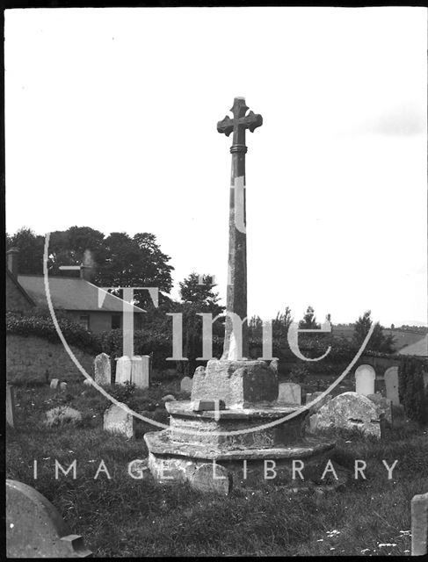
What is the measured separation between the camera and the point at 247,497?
6.05m

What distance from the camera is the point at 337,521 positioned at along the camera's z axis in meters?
5.45

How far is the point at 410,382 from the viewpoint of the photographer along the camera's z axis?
12.4 m

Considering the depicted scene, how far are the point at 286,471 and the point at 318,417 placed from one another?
3886 millimetres

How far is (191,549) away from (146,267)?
23.0 m

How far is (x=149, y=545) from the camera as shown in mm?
4992

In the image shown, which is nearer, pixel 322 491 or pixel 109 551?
pixel 109 551

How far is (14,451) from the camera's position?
7.88 metres

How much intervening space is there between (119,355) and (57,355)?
323 centimetres

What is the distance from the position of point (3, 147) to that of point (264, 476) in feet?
14.4

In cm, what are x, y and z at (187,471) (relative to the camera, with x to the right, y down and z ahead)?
(-30, 214, 656)

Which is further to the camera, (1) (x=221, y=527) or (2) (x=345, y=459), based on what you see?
(2) (x=345, y=459)

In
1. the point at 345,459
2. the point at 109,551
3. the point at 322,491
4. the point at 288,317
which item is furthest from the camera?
the point at 288,317

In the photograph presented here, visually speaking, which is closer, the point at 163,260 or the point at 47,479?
the point at 47,479

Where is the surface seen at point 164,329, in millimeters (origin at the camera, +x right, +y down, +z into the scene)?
(-2097, 2078, 24859)

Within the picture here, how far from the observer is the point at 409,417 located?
12.2 meters

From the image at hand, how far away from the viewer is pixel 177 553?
4.85 metres

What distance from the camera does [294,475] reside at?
6.55m

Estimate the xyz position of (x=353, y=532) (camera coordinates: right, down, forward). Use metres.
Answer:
(1.21, 2.17, 5.04)

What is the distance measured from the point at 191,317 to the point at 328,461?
1458 centimetres

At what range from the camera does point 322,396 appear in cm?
1195

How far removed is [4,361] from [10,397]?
7.09 meters

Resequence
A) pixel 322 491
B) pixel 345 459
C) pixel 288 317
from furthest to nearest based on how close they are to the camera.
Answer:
pixel 288 317 > pixel 345 459 > pixel 322 491
